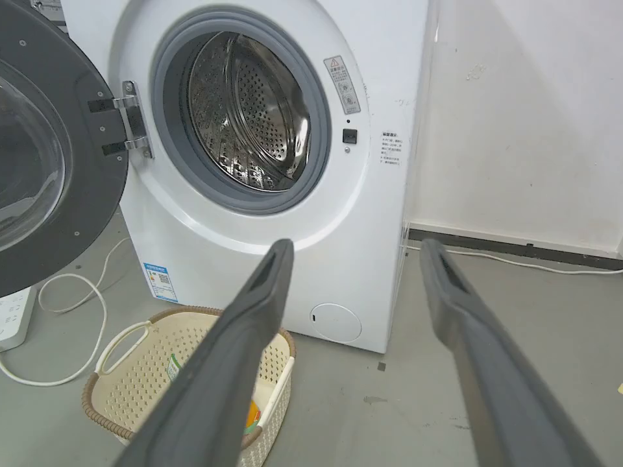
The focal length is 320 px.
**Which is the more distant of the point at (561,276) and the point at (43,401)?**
point at (561,276)

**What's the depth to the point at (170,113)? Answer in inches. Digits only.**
24.2

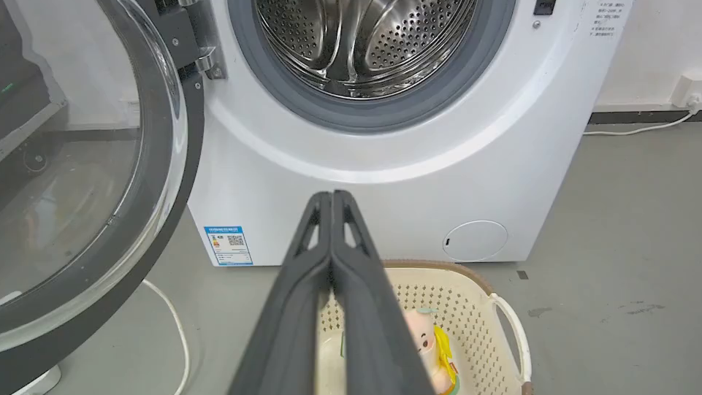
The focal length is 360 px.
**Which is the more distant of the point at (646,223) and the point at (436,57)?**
point at (646,223)

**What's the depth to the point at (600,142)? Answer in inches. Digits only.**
41.3

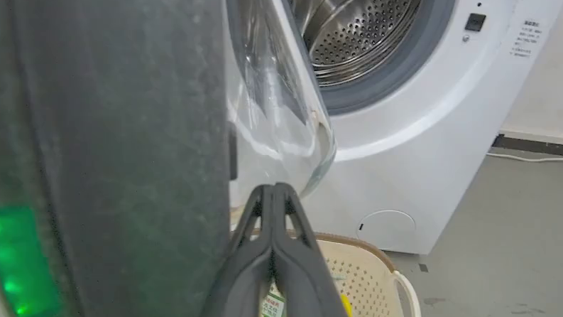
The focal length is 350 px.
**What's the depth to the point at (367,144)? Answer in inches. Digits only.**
23.2

